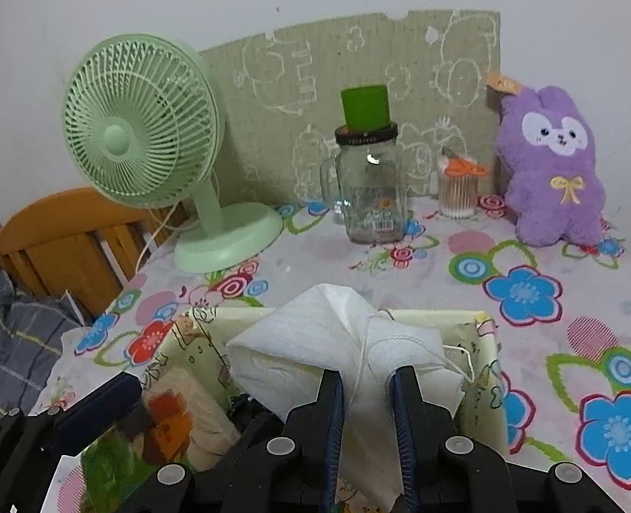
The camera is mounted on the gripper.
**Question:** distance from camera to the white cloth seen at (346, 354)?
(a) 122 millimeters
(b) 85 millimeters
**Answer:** a

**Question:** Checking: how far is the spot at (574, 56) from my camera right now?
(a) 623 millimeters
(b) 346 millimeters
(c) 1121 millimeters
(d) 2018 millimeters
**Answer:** b

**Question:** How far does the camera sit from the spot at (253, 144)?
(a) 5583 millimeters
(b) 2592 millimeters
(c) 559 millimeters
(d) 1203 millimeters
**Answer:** c

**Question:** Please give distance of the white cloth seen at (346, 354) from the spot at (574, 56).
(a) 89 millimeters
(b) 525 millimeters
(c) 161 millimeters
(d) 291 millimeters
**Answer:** b

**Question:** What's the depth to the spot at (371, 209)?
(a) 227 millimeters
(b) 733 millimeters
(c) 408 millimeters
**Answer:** c

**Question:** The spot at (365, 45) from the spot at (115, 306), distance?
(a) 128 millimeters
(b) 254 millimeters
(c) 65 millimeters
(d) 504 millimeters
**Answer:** d

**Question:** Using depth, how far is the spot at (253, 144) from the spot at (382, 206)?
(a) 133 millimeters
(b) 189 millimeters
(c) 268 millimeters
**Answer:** c

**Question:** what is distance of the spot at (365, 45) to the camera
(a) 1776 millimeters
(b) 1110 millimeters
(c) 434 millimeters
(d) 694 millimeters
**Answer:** c

